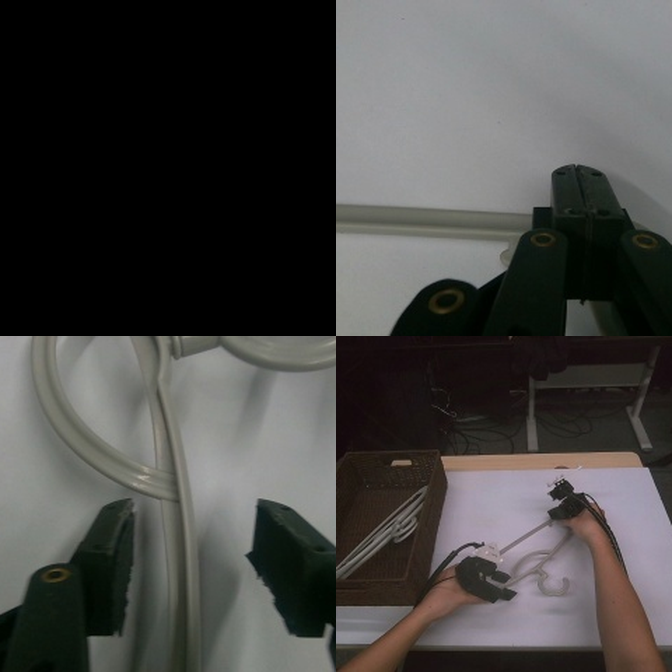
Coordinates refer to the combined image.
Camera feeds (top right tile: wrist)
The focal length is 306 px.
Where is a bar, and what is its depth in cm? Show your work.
Pixel: (388, 215)
Edges: (389, 234), (391, 207)
Apparent span = √((391 − 389)² + (234 − 207)²) = 27 px
Real span ≈ 1.1 cm
Depth = focal length × real span ÷ apparent span = 306 × 1.1 ÷ 27 = 12.5 cm
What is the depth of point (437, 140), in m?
0.131
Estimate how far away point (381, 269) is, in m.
0.117
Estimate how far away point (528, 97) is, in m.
0.135
